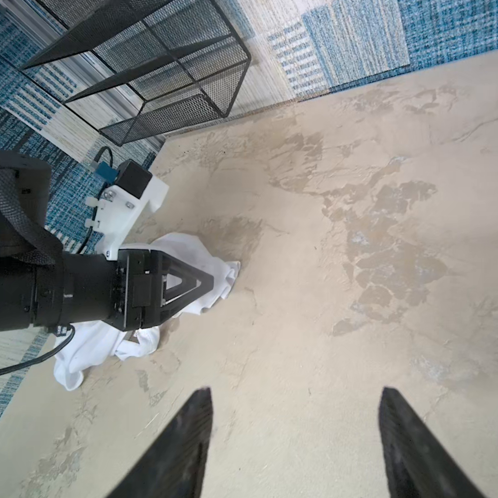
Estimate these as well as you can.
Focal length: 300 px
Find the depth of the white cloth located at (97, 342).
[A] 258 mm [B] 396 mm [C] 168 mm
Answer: B
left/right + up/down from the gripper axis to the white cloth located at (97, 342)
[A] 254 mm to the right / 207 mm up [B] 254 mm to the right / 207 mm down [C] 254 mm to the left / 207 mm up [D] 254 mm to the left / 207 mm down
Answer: D
